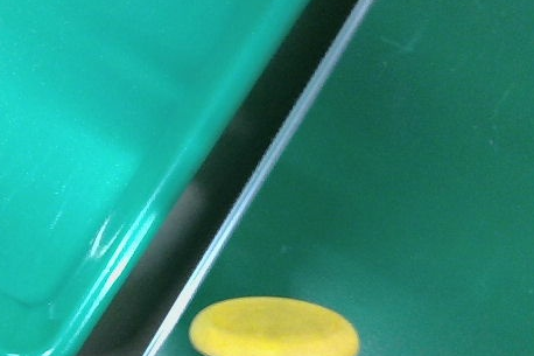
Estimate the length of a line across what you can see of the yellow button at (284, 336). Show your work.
Actual size ≈ 4.3 cm
Opposite edges: (190, 331), (358, 341)
Apparent size = sqrt((358 - 190)^2 + (341 - 331)^2) = 168 px
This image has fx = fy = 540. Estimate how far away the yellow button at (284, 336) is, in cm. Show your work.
Distance from the camera = focal length * actual size / apparent size = 540 * 4.3 / 168 = 13.8 cm
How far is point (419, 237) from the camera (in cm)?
17.4
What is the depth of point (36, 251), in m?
0.242
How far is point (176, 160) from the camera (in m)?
0.210
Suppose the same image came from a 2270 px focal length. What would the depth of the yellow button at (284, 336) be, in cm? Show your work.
Distance from the camera = focal length * actual size / apparent size = 2270 * 4.3 / 168 = 58.1 cm
